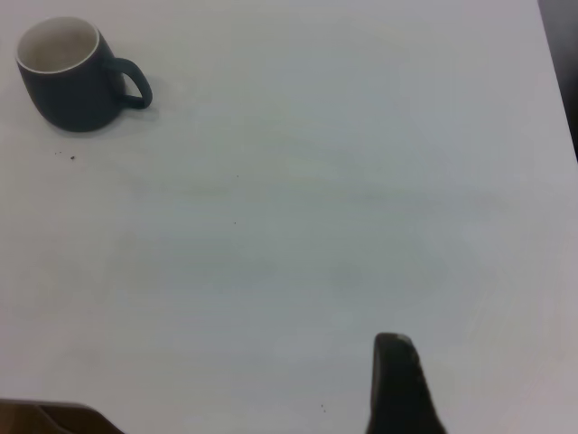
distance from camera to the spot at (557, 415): 43.9 cm
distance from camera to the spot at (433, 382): 45.4 cm
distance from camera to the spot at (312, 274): 50.3 cm
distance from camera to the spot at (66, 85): 52.5 cm
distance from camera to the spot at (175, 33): 66.0 cm
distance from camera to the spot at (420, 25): 65.7 cm
